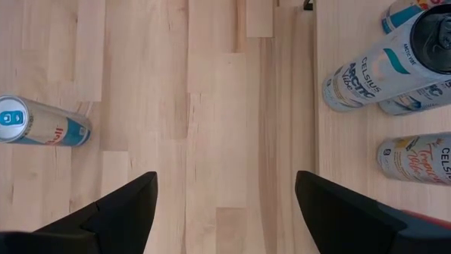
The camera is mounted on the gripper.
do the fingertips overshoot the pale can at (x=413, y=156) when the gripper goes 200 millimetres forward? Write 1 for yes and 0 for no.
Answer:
1
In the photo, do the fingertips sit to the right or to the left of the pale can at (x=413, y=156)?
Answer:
left
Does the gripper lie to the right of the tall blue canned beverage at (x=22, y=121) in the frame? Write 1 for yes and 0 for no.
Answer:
1
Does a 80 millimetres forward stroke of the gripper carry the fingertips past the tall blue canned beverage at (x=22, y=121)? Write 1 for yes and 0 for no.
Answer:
0
